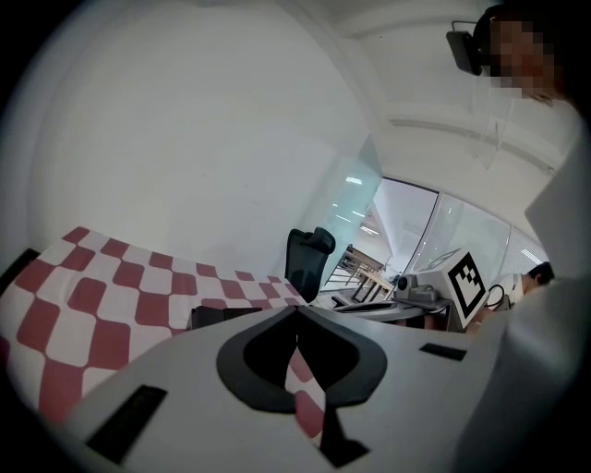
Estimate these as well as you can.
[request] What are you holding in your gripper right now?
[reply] Nothing that I can see
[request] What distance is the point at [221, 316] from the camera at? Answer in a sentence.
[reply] It's roughly 17 centimeters from the lens.
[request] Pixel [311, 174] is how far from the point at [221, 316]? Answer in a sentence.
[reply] That's roughly 126 centimeters.
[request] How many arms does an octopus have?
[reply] An octopus has eight arms.
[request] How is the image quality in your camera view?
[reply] The view has strong fisheye distortion with dark corners, and it looks a little soft.
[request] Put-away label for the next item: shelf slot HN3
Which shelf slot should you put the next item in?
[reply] Slot HN3
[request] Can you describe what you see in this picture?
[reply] A wide-angle view of a white-walled room shows a red-and-white checked surface, a black chair, a glass partition, and a person with a blurred face at the upper right.
